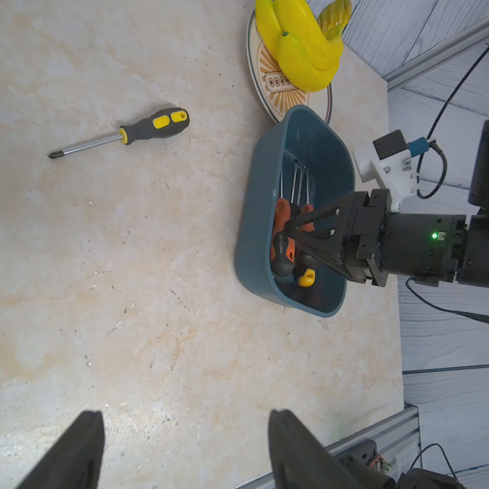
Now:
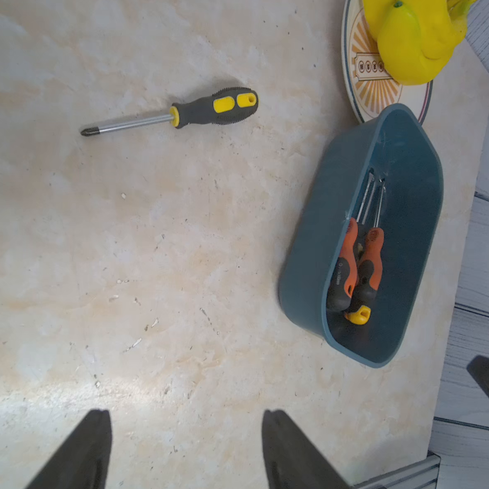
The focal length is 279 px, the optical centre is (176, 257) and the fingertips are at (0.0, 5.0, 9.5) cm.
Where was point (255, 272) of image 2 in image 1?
[213, 255]
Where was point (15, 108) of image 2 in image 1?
out of view
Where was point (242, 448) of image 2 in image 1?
[229, 412]
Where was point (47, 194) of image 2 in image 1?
[26, 207]
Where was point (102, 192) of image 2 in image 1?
[72, 201]
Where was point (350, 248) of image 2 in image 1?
[286, 223]
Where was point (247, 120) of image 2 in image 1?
[184, 132]
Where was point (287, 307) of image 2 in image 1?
[246, 281]
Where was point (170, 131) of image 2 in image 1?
[122, 147]
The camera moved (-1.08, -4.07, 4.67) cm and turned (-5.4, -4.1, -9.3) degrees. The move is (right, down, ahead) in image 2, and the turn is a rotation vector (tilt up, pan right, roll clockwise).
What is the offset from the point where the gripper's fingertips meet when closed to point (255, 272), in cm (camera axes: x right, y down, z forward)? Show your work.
Same point in image 1: (213, 255)
Lens distortion: small
With the camera's turn undone = (213, 255) rotated by (5.4, 4.1, 9.3) degrees = (236, 236)
Parallax in y = 236 - 272 = -36 px
Pixels from centre = 236 - 257 = -21 px
Depth = (focal length * move down - pixels from centre * move ahead) / parallax = (279 * (-4.07) - (-21) * 4.67) / (-36) = (-1135.53 - (-98.07)) / (-36) = -1037.46 / (-36) = 28.8 cm
Right of the camera = (x - centre x) * depth / focal length = (255 - 176) * 28.8 / 279 = 8.2 cm
Down from the camera = (y - centre y) * depth / focal length = (272 - 257) * 28.8 / 279 = 1.5 cm
Offset = (right, down, depth) - fingertips = (8.2, 1.5, 28.8) - (0.0, 5.0, 9.5) = (8.2, -3.5, 19.3) cm
Between the fingers? no
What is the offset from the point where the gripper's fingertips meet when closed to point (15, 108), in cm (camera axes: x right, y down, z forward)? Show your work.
Same point in image 1: out of view, so can't triangulate
Depth by eye: about 18.2 cm
Right of the camera: about -10.6 cm
Down from the camera: about -9.1 cm
Offset = (right, down, depth) - fingertips = (-10.6, -9.1, 18.2) - (0.0, 5.0, 9.5) = (-10.6, -14.1, 8.7) cm
Between the fingers? no
